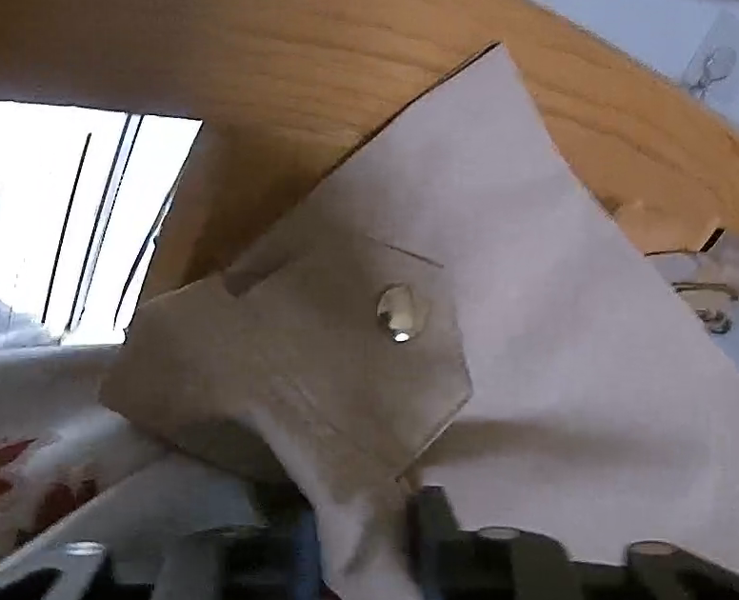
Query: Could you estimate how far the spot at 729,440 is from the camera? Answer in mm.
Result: 235
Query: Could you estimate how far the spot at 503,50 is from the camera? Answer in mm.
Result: 185
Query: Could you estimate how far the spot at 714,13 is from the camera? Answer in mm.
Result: 616
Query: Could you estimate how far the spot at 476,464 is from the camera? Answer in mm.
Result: 180
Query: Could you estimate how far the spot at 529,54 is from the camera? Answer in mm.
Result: 199
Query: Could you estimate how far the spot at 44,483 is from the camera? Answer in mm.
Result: 125
